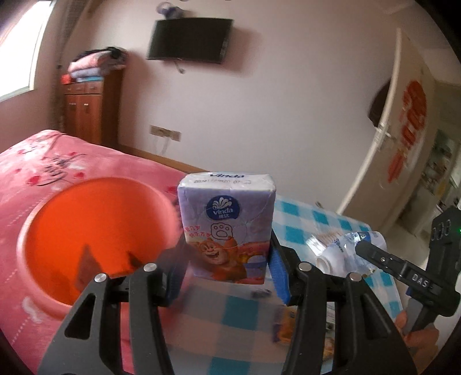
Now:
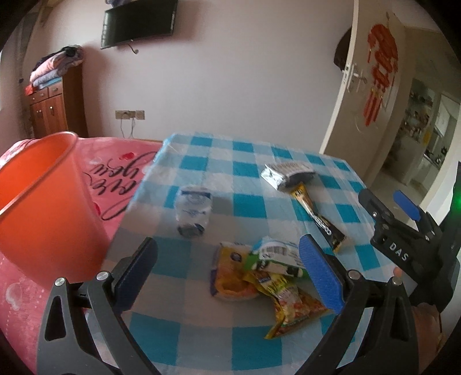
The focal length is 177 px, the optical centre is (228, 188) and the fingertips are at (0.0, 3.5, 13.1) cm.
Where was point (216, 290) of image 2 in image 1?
[278, 339]
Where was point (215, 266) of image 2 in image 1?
[279, 322]
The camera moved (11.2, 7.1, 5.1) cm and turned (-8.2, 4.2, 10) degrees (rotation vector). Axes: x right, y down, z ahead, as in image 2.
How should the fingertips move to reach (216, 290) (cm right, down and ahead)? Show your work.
Match in image 1: (278, 339)
Lens distortion: too large to triangulate
Depth by eye ≈ 17.5 cm
Right of the camera ≈ -1.3 cm
Down from the camera ≈ 11.5 cm
Offset = (right, down, depth) − fingertips = (-1.3, 11.5, 17.5) − (0.0, 3.5, 13.1) = (-1.3, 8.0, 4.4) cm
Between the fingers? no
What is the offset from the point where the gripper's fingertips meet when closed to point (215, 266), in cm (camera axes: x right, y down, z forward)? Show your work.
Match in image 1: (279, 322)
Lens distortion: too large to triangulate
Depth by eye ≈ 19.6 cm
Right of the camera ≈ -1.4 cm
Down from the camera ≈ 9.3 cm
Offset = (right, down, depth) − fingertips = (-1.4, 9.3, 19.6) − (0.0, 3.5, 13.1) = (-1.4, 5.8, 6.5) cm
Between the fingers? no
